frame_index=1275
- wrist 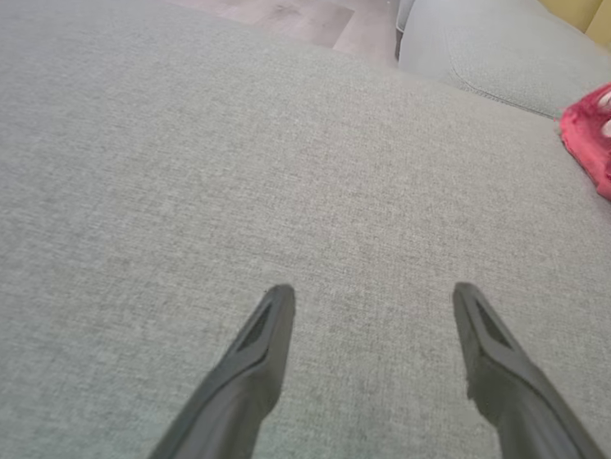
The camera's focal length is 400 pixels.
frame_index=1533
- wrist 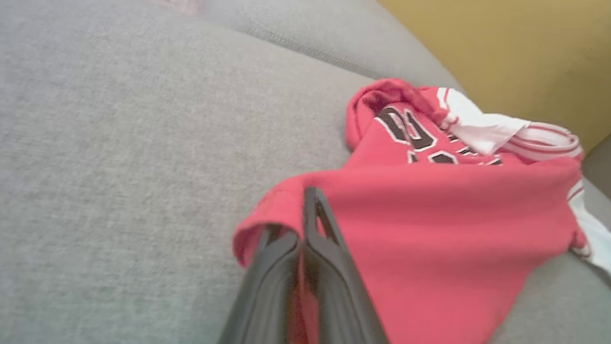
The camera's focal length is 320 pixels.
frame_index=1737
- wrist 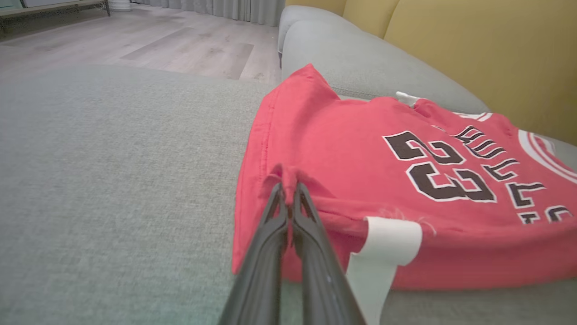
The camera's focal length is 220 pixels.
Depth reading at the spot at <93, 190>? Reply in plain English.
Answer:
137mm.
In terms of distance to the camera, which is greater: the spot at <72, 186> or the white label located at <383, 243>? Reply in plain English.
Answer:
The spot at <72, 186> lies farther out.
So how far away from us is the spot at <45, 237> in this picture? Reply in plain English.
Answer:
Estimated at 110mm.
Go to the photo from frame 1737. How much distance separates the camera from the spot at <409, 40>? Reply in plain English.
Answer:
The camera is 1150mm from the spot at <409, 40>.
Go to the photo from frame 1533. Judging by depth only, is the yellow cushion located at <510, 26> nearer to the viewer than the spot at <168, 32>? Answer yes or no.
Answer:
No
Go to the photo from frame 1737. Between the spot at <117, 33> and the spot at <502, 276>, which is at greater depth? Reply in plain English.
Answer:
The spot at <117, 33> sits farther back.
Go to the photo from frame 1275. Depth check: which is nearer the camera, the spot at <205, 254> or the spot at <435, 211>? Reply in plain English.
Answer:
It looks like the spot at <205, 254> is nearer.
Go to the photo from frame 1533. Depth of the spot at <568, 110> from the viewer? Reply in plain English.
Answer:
Roughly 672mm from the viewpoint.
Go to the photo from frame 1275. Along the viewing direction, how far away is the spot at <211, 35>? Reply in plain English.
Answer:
The spot at <211, 35> sits about 340mm away.
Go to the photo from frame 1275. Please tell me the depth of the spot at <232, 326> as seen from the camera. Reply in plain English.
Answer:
I'd say 143mm.
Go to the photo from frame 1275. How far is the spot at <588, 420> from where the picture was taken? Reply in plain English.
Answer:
129mm, roughly.
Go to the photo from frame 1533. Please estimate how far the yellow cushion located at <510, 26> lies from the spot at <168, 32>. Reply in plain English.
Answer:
My estimate is 785mm.
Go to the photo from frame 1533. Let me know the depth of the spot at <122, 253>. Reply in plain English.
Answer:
Its depth is about 114mm.
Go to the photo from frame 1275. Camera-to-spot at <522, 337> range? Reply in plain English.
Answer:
About 152mm from the camera.
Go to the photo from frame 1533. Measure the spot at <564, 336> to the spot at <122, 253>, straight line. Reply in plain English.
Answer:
They're about 241mm apart.
